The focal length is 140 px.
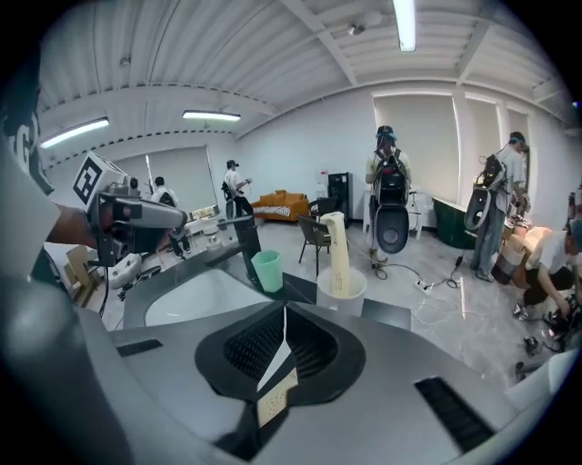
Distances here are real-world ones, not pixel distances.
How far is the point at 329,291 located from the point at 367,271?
57.27 inches

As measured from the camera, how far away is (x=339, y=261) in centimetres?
22.2

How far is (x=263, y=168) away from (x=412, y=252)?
12.495ft

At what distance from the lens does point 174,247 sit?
214.5cm

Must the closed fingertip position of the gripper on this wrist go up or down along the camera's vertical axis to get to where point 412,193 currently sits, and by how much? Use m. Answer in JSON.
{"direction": "up", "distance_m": 0.648}

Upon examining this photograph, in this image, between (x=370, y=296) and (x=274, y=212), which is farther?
(x=274, y=212)

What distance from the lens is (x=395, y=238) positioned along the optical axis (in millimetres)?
1119

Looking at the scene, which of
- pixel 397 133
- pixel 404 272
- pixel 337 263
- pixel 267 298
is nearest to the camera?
pixel 337 263

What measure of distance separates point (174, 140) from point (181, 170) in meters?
0.841

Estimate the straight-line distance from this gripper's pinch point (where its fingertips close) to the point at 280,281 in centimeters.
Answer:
23.7

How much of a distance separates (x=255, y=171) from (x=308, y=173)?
171.6 cm

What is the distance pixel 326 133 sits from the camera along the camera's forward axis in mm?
2381

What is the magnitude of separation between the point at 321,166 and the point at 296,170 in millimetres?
619

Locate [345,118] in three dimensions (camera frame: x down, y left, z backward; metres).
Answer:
(-2.218, -1.078, -2.066)

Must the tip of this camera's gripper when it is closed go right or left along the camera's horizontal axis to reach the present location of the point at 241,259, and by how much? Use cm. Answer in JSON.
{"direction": "left", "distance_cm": 17.6}

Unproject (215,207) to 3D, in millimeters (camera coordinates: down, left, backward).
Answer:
(-821, 2273, -3911)

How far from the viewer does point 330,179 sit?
239.1 centimetres

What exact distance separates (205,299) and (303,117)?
3.513 metres

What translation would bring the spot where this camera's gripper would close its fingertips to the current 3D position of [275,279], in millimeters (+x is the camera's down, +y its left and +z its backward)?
(55, 26, -211)

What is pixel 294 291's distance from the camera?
0.327m

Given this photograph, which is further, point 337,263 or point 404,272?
point 404,272

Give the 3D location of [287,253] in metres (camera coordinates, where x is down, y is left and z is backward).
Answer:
(0.289, 0.015, -1.987)

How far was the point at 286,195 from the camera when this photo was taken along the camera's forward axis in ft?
11.004

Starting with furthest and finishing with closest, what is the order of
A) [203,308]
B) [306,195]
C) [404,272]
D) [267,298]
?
[306,195]
[404,272]
[203,308]
[267,298]

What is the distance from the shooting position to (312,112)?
232.0 cm

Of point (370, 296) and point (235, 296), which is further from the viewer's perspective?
point (370, 296)

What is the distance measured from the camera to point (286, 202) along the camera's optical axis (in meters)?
3.312
